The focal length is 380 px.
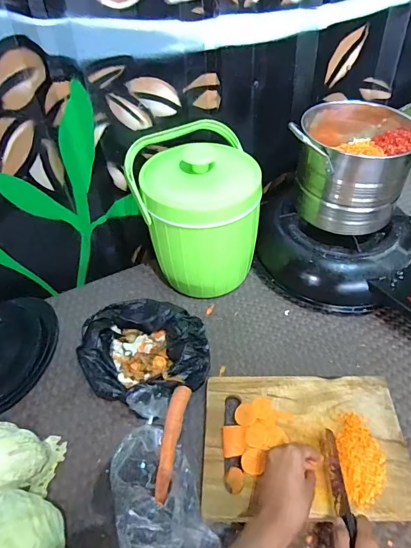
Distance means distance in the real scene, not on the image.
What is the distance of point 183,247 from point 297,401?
12.54 inches

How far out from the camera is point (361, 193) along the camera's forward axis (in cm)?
68.6

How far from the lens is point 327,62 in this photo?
0.797 m

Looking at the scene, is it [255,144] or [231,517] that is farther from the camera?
[255,144]

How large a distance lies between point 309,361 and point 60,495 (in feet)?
1.402

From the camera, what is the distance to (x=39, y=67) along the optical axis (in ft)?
1.933

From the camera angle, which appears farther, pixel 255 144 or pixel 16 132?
pixel 255 144

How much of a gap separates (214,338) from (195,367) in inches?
3.32

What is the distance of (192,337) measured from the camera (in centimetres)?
66.9

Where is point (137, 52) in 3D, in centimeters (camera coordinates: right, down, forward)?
(-11.5, -37.7, 63.9)

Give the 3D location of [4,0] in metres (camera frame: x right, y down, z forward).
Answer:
(-0.274, -0.374, 0.524)

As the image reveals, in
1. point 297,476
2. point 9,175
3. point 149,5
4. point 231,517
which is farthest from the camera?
point 9,175

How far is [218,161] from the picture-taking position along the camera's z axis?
670mm

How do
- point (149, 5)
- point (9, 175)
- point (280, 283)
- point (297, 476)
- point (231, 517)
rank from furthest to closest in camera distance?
point (280, 283), point (9, 175), point (149, 5), point (231, 517), point (297, 476)

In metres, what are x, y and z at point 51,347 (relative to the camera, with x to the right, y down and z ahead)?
(-0.274, 0.130, 0.725)

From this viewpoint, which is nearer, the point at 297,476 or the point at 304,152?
the point at 297,476

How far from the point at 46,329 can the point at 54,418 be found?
0.166 metres

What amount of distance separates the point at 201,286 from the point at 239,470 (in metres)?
0.324

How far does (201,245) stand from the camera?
676 mm

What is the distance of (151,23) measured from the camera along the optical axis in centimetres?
63.0

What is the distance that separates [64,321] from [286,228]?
475 millimetres

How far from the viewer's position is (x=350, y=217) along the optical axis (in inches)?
28.39

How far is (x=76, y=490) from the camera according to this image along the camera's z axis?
57.2 centimetres
